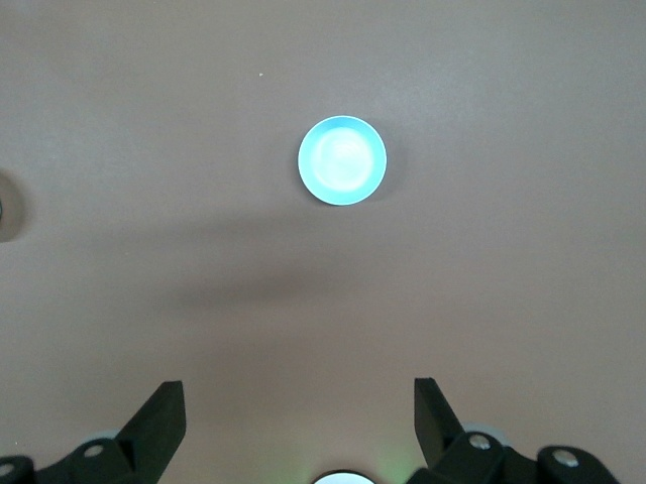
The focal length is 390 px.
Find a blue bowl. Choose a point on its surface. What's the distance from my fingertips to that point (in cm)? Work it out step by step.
Where the fingertips would meet: at (299, 385), depth ≈ 16.4 cm
Blue bowl: at (341, 161), depth ≈ 57.1 cm
Ahead = object depth - fingertip depth = 57.1 - 16.4 = 40.7 cm
Right of the fingertips ≈ 3.4 cm
Down from the fingertips ≈ -17.9 cm
Distance = √(ahead² + right² + down²) = √(40.7² + 3.4² + (-17.9)²) = 44.6 cm
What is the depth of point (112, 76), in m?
0.562
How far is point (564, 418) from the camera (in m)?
0.656
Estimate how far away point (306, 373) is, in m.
0.656
